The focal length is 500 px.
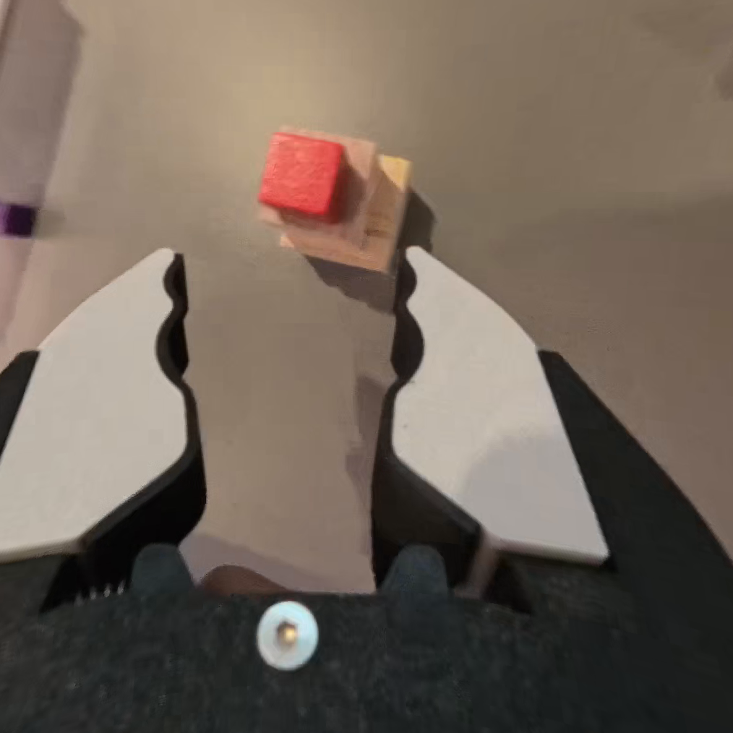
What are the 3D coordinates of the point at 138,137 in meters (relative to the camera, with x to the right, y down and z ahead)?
(-0.142, -0.144, 0.270)

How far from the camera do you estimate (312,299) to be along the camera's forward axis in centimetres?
27.9

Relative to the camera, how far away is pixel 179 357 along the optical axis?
0.325 feet

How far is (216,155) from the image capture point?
26.9cm

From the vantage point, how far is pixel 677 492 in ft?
0.254

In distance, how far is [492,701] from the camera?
0.052 meters

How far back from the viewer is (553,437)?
82 millimetres

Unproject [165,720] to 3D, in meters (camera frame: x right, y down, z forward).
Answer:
(-0.018, 0.030, 0.047)

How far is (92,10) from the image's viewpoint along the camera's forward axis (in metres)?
0.258

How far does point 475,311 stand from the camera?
0.105 metres

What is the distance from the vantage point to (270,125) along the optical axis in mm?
265
